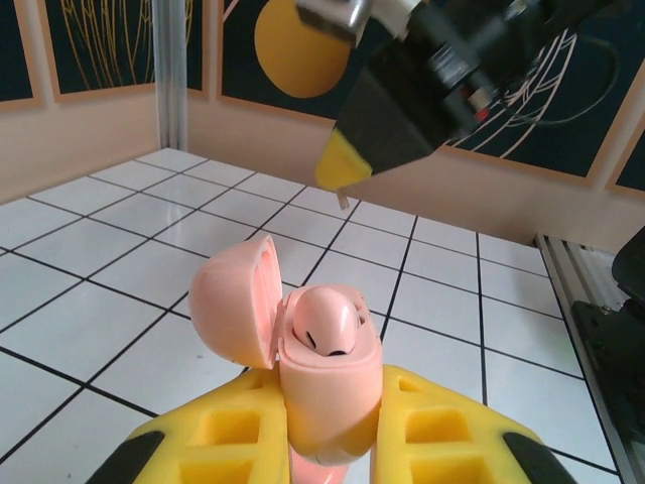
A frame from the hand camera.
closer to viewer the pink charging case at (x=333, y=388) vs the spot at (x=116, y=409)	The pink charging case at (x=333, y=388).
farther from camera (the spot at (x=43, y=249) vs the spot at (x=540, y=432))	The spot at (x=43, y=249).
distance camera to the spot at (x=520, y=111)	62.2 centimeters.
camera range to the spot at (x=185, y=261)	45.9 centimeters.
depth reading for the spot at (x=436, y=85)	20.1 centimeters.
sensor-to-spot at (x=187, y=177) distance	66.6 centimeters.
